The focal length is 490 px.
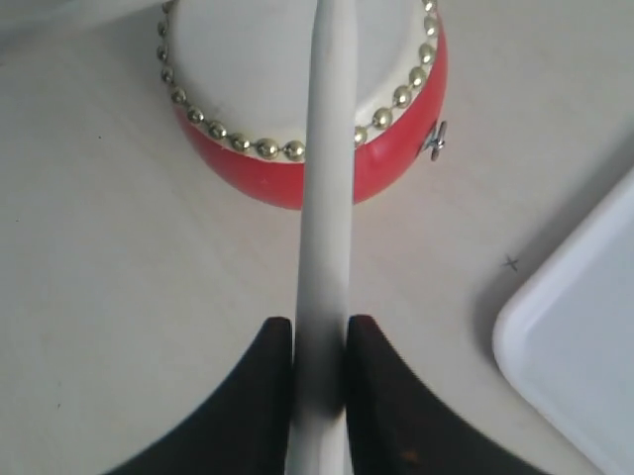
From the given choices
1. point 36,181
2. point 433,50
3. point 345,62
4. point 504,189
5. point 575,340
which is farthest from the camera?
point 36,181

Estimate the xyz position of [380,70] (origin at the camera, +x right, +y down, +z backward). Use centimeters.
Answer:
(2.7, -6.0, -19.9)

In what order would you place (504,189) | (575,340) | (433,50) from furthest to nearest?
(504,189) → (575,340) → (433,50)

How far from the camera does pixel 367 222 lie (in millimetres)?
298

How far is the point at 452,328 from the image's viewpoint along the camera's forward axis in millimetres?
276

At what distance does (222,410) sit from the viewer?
7.6cm

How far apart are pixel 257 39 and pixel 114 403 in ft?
0.722

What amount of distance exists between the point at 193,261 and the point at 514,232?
0.193 metres

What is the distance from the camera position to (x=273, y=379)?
8.6 centimetres

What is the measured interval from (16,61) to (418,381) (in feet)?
1.259

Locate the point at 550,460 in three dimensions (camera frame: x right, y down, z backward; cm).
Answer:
(12.1, 12.6, -25.4)

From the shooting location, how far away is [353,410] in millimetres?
99

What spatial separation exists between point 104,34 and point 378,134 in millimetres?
252

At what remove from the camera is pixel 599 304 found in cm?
26.9

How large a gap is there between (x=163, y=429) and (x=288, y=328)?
0.700ft

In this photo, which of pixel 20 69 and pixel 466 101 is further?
pixel 20 69

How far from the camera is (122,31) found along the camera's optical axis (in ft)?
1.156

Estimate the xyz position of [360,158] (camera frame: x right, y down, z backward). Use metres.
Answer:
(0.020, -0.026, -0.213)

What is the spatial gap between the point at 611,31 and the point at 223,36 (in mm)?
252

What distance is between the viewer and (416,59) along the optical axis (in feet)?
0.662

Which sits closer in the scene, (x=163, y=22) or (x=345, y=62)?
(x=345, y=62)

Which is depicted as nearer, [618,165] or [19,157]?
[618,165]

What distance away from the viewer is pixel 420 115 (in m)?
0.218
